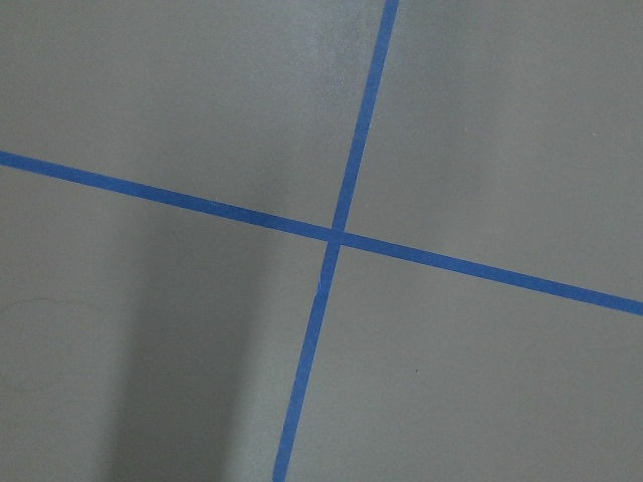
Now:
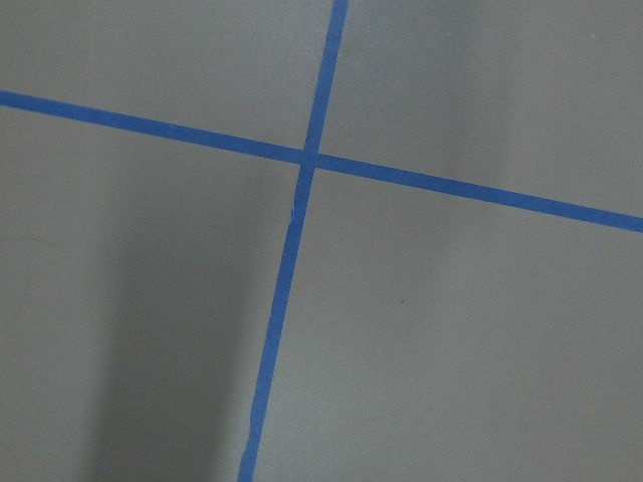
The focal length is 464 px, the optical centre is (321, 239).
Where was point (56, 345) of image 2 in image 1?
[94, 402]
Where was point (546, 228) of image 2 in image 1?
[548, 307]
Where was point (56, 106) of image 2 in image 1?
[107, 181]
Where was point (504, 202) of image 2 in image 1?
[511, 282]
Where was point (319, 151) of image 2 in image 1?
[346, 230]
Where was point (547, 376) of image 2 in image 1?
[546, 443]
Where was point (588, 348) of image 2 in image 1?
[584, 419]
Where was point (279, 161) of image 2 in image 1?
[309, 237]
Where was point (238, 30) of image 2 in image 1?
[276, 119]
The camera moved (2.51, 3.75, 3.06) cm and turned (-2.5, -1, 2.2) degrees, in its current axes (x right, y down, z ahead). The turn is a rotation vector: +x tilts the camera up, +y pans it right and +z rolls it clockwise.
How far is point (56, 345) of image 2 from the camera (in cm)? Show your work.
In image 1: (94, 402)
Lens distortion: small
Without the rotation = (94, 402) rotated by (2.5, 1, -2.2) degrees = (113, 387)
Parallax in x = 113 - 56 = 57 px
Pixels from centre = 113 - 321 = -208 px
Depth = (focal length × move right - pixels from centre × move ahead) / parallax = (464 × 2.51 - (-208) × 3.06) / 57 = (1164.64 - (-636.48)) / 57 = 1801.12 / 57 = 31.6 cm
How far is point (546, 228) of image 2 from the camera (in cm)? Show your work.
In image 1: (548, 307)
Lens distortion: small
Without the rotation = (548, 307) rotated by (2.5, 1, -2.2) degrees = (559, 278)
Parallax in y = 278 - 228 = 50 px
Pixels from centre = 278 - 239 = 39 px
Depth = (focal length × move down - pixels from centre × move ahead) / parallax = (464 × 3.75 - 39 × 3.06) / 50 = (1740 - 119.34) / 50 = 1620.66 / 50 = 32.4 cm
